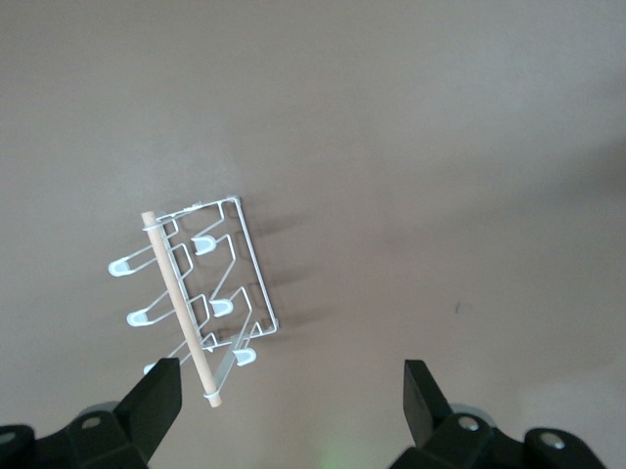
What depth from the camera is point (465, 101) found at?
0.563m

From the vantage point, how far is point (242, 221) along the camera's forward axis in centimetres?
59.3

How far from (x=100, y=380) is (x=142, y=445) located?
0.647 metres

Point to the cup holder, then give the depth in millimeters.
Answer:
(201, 294), 623 millimeters

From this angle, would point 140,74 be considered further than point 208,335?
No

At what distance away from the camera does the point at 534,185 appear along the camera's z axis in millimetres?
586

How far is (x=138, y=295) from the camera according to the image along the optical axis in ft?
2.054

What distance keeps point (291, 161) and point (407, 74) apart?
21.3 centimetres

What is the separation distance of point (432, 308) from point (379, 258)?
0.410 feet

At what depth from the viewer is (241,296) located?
62.3 cm

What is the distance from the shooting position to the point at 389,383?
2.140 ft

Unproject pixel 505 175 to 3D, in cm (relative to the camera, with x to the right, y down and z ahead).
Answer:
(29.2, -9.8, 58.3)

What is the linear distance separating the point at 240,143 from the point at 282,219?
133 millimetres

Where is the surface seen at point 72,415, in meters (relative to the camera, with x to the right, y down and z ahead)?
(-0.432, 0.315, 0.668)

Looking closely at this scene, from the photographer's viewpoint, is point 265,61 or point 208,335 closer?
point 265,61

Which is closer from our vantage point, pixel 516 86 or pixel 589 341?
pixel 516 86

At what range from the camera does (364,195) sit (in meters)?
0.591

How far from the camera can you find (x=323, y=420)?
0.667 m
